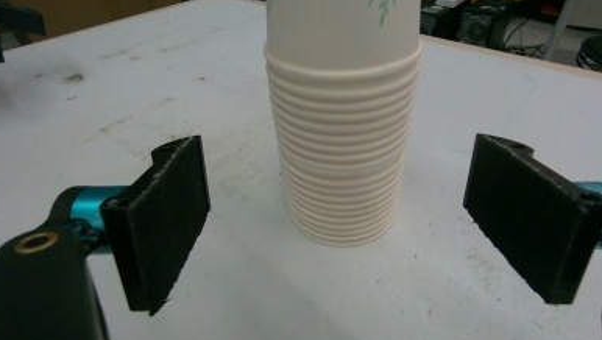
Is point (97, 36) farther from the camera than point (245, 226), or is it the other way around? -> Point (97, 36)
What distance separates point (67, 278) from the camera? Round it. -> 6 cm
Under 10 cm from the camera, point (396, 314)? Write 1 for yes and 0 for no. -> 0
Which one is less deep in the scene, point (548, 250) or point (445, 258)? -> Point (548, 250)
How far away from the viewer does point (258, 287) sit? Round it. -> 18 cm
